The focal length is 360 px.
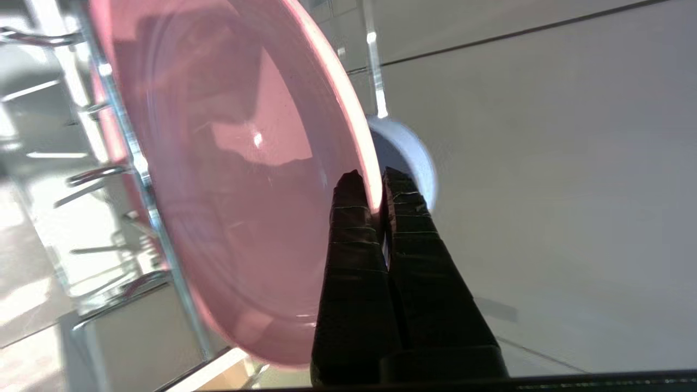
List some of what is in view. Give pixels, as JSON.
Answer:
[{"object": "chrome wires", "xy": [135, 164]}, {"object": "salmon-pink plate", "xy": [234, 179]}, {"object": "bowl", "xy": [420, 164]}]

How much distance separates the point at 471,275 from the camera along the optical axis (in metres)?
0.381

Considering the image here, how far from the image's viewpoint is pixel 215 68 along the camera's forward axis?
0.513ft
